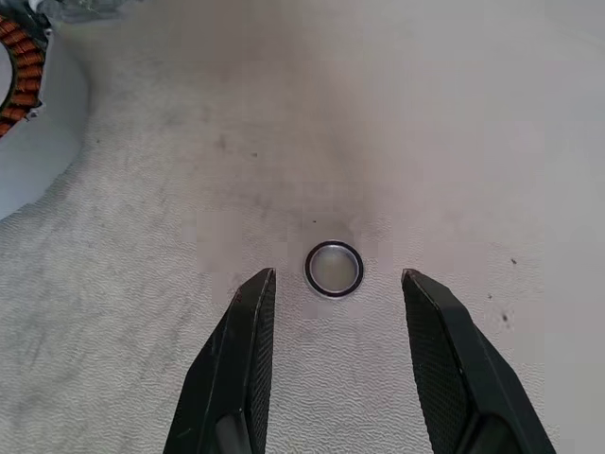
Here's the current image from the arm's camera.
<question>how about the surface at (17, 431), is it farther than 11 inches from the camera
Yes or no?</question>
<answer>No</answer>
<question>If you measured straight from the surface at (471, 244) to the surface at (270, 154) with a ruler, what would you get? A rough figure will do. Write numbers in words.</question>
<answer>Four inches</answer>
<question>From the camera, how far is the surface at (45, 245)? A rough figure will do. Write numbers in words.</question>
<answer>Five inches</answer>
